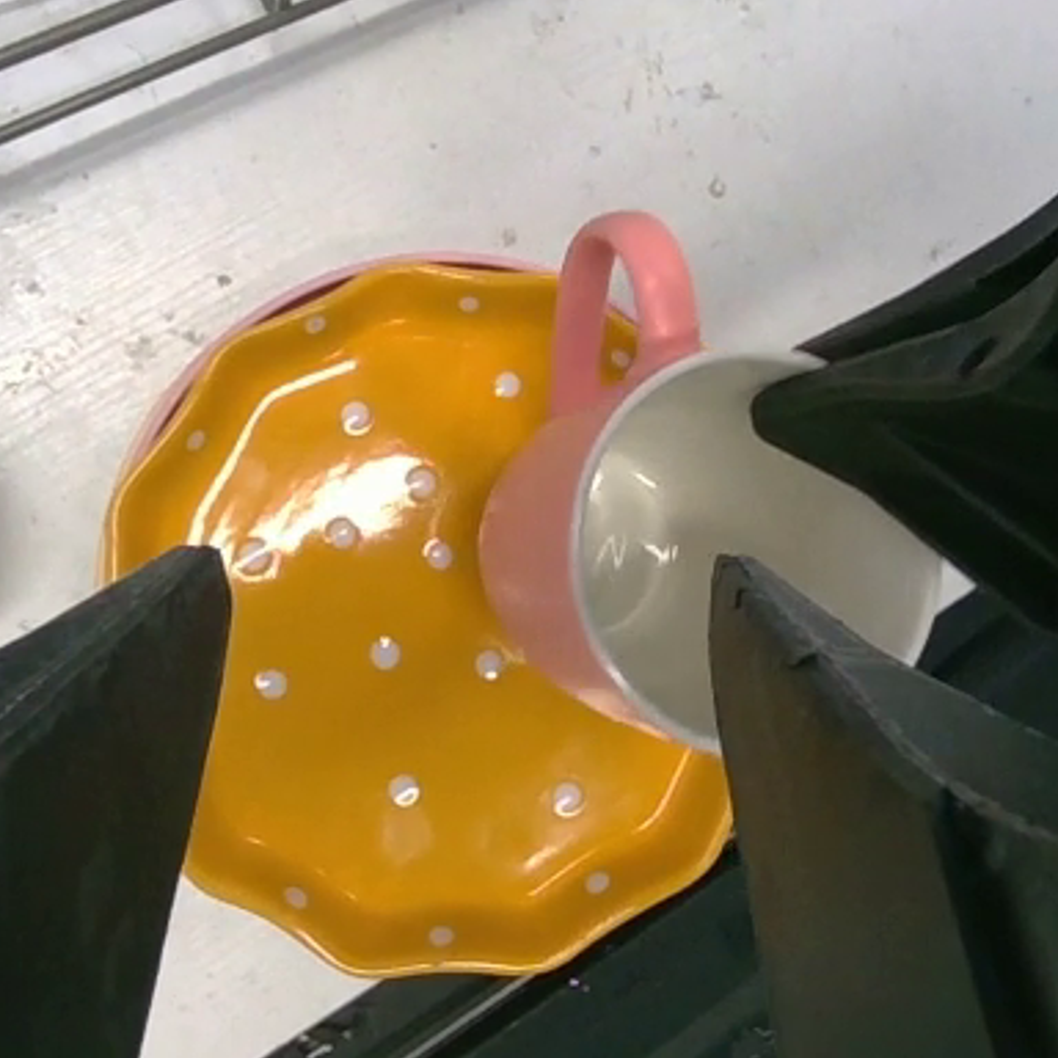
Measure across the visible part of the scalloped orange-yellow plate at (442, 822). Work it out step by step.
Actual span ≈ 19.0 cm
Opposite edges: (281, 315), (505, 972)
Apparent span = √((505 - 281)² + (972 - 315)²) = 694 px
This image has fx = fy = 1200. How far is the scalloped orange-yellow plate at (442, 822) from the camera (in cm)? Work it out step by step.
Distance from the camera = focal length × actual span / apparent span = 1200 × 19.0 / 694 = 32.9 cm
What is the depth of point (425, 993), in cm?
39.1
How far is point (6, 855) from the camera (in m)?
0.09
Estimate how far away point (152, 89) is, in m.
0.37
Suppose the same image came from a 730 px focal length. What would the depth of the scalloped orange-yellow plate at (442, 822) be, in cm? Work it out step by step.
Distance from the camera = focal length × actual span / apparent span = 730 × 19.0 / 694 = 20.0 cm
